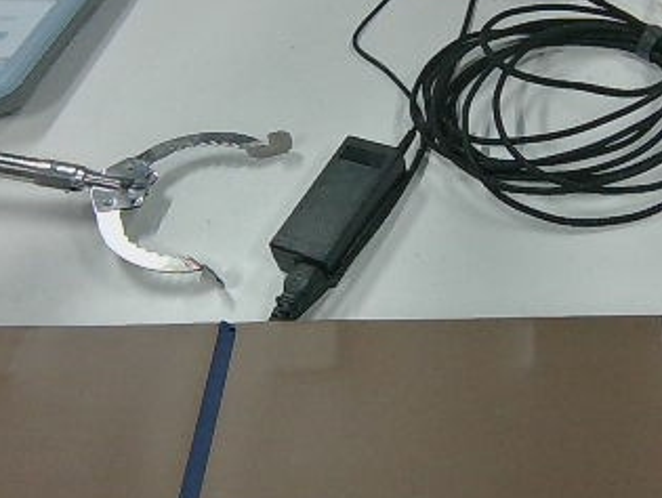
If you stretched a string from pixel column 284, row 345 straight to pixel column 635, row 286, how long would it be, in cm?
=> 22.2 cm
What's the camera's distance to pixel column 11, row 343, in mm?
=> 572 mm
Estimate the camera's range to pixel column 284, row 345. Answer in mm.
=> 529 mm
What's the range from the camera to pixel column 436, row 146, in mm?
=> 691 mm
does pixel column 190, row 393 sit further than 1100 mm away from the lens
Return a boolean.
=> false
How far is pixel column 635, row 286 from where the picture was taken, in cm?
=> 59.1 cm
